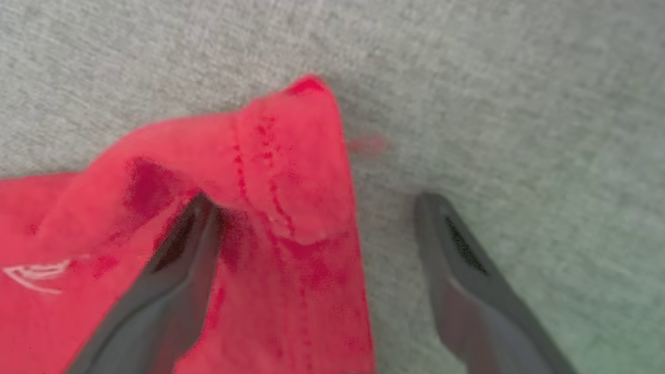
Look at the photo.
> For this image, determine the depth of the spot at column 351, row 96. Roughly is fine.
about 9 cm
> Guess how far the spot at column 74, row 217 is from the lens. Roughly is fine.
about 10 cm
> Checking: how far is the spot at column 517, row 100 from my camera right now? Roughly is fine.
about 9 cm
> Give me the direct distance from the spot at column 74, row 217 to the spot at column 451, row 163. Roughly is fine.
about 8 cm
> The spot at column 517, row 100 to the spot at column 422, row 141, how far? Roughly is fine.
about 2 cm
> Could you estimate how far the spot at column 164, row 267 is from the camera? Roughly is fine.
about 8 cm
> Quick one: depth of the spot at column 422, row 141? Roughly is fine.
about 9 cm
